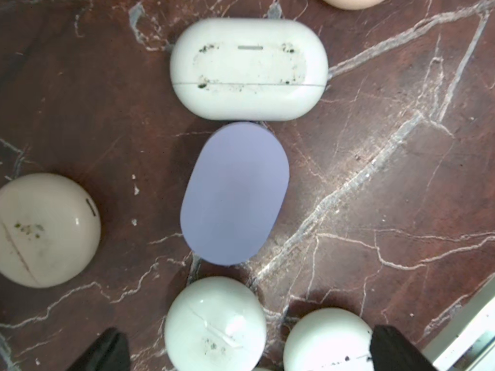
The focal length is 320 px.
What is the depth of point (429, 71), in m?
0.16
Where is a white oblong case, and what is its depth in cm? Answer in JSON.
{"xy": [248, 68], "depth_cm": 13.1}
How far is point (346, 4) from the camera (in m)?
0.14
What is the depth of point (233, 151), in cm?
13.5
